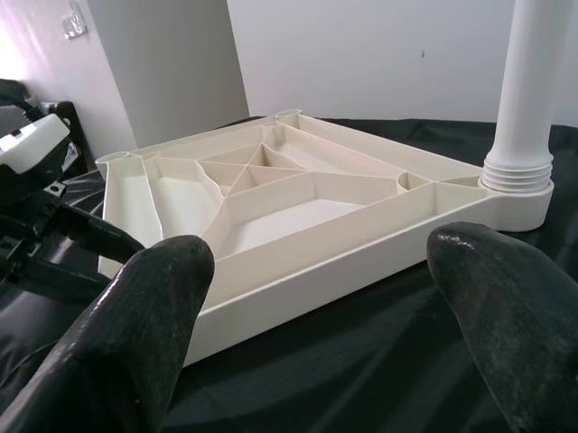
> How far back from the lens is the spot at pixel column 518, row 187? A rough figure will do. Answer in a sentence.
Measured from the camera, the spot at pixel column 518, row 187 is 26 cm away.
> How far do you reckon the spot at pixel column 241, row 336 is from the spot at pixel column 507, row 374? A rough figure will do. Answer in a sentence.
A string stretched from the spot at pixel column 241, row 336 to the spot at pixel column 507, row 374 would measure 17 cm.
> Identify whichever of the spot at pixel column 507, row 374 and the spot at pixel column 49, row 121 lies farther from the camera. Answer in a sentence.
Ranking the spot at pixel column 507, row 374 and the spot at pixel column 49, row 121 by depth, the farther comes out as the spot at pixel column 49, row 121.
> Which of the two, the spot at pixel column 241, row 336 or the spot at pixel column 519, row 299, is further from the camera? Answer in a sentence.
Comparing the spot at pixel column 241, row 336 with the spot at pixel column 519, row 299, the object at greater depth is the spot at pixel column 241, row 336.
